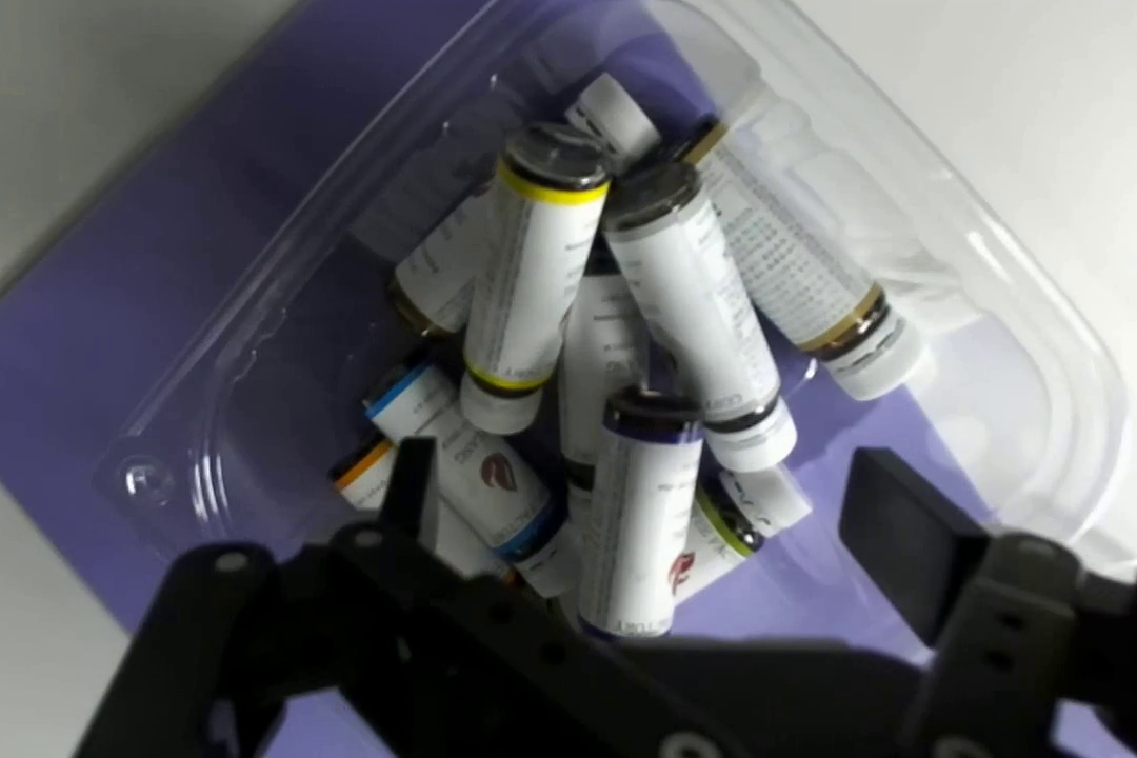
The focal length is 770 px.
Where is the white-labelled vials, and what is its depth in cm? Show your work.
Pixel: (531, 284)
Edges: (481, 266), (577, 295)
Span in the image = sqrt((577 - 481)**2 + (295 - 266)**2) = 100 px
Actual span ~ 2.2 cm
Depth = focal length * actual span / span in the image = 770 * 2.2 / 100 = 16.9 cm
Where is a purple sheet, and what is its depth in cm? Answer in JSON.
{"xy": [86, 315], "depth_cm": 24.4}
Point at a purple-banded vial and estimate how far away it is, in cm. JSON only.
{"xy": [641, 527], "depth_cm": 17.9}
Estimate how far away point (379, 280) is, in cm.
22.2
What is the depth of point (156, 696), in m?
0.084
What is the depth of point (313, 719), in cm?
27.4
